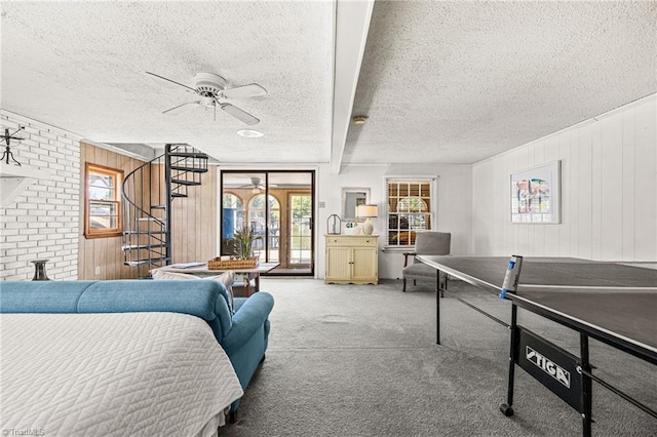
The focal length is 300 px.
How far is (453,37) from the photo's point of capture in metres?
1.73

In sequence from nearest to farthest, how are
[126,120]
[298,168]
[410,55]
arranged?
[410,55] < [126,120] < [298,168]

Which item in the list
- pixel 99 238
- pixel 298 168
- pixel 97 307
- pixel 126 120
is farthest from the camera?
pixel 298 168

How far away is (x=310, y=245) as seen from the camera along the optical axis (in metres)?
6.48

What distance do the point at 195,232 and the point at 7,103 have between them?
11.0ft

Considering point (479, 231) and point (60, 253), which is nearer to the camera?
point (60, 253)

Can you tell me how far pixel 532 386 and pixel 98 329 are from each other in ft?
8.36

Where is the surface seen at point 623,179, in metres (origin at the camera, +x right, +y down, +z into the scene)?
(2.76, -0.37, 2.83)

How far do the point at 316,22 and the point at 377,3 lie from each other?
345 mm

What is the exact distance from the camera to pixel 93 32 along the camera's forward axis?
175 centimetres

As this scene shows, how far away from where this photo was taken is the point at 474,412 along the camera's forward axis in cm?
177

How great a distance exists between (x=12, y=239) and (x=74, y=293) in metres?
2.64

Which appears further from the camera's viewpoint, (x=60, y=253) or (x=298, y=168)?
(x=298, y=168)

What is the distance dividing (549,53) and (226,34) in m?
1.98

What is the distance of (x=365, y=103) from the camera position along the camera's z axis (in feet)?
8.97

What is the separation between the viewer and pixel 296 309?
381 cm

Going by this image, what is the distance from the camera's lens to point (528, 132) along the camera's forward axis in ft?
11.9

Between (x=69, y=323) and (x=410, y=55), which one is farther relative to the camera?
(x=410, y=55)

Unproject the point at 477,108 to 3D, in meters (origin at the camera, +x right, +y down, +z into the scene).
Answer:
(1.40, -1.04, 2.84)

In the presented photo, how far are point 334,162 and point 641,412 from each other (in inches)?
156

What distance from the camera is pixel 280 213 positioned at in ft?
21.8

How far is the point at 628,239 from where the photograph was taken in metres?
2.80

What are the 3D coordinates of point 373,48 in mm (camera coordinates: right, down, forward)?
(270, -1029, 1836)
